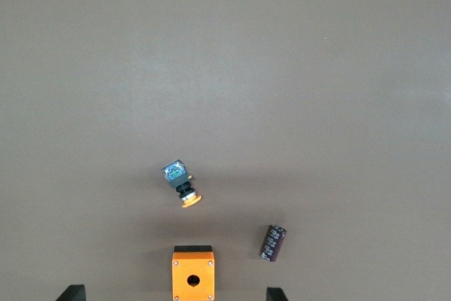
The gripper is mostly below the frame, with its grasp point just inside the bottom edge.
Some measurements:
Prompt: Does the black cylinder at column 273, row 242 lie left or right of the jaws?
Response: right

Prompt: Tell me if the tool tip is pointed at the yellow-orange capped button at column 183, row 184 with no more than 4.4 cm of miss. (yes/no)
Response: Yes.

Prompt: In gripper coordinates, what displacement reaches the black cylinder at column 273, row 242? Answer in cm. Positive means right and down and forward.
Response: (14.9, 9.2, 38.1)

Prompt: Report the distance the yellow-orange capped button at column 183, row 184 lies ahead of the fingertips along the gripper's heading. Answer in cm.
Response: 37.0

